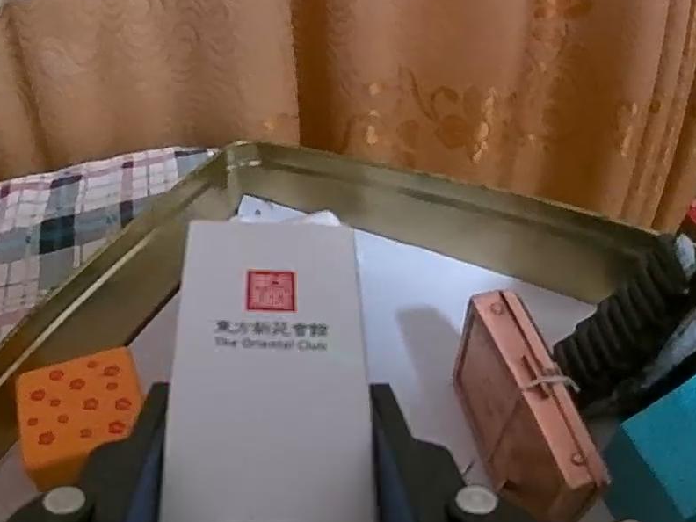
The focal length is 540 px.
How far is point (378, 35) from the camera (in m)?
0.372
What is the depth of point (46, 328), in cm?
17.7
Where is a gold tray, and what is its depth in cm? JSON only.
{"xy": [569, 251], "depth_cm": 19.4}
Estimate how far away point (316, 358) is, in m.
0.108
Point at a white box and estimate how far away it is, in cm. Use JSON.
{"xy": [266, 474], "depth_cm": 9.3}
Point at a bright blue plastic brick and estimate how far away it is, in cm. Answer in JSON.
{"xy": [671, 461], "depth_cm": 11.4}
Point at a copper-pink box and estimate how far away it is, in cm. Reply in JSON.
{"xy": [540, 453], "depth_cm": 12.2}
